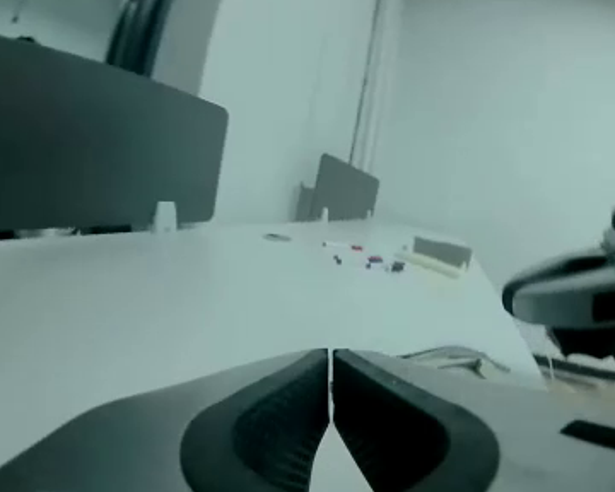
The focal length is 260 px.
depth to the spot at x=291, y=289: 343 mm
the spot at x=383, y=70 camera distance: 1394 mm
range the spot at x=390, y=84 to the spot at x=147, y=158: 1682 mm
foreground pick, the spot at x=390, y=84 vs the spot at x=147, y=158: the spot at x=147, y=158
Euclidean the spot at x=248, y=65–the spot at x=383, y=70: 1202 mm
